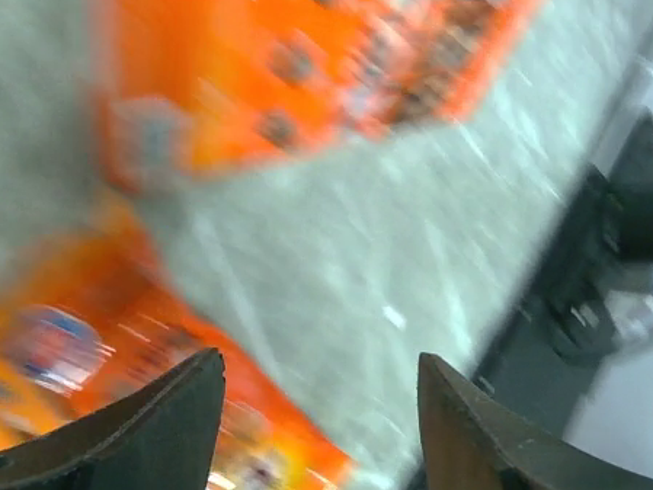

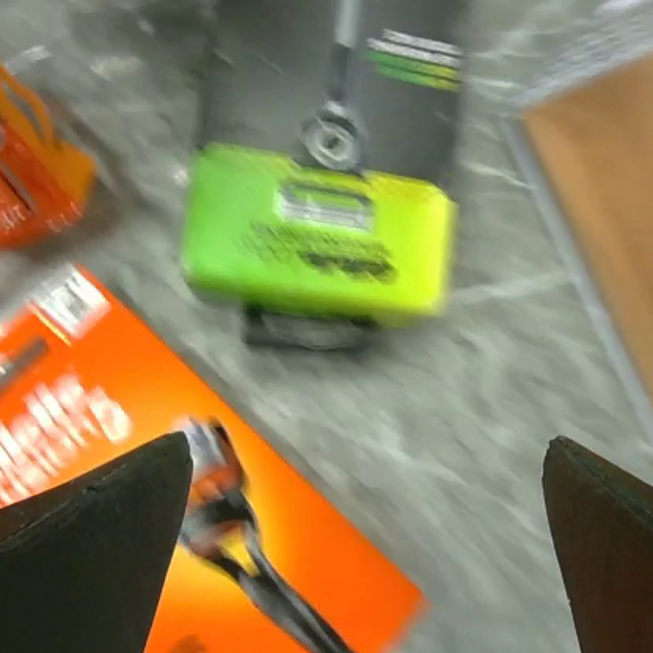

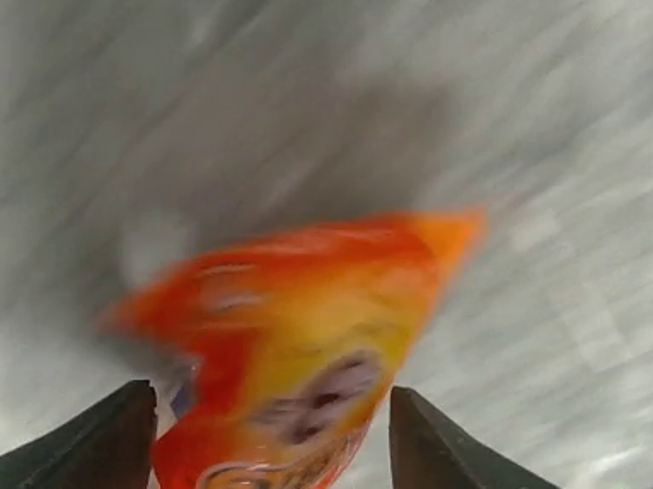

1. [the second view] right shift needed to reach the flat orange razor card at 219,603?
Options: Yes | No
No
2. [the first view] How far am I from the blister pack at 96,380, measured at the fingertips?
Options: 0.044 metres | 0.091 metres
0.091 metres
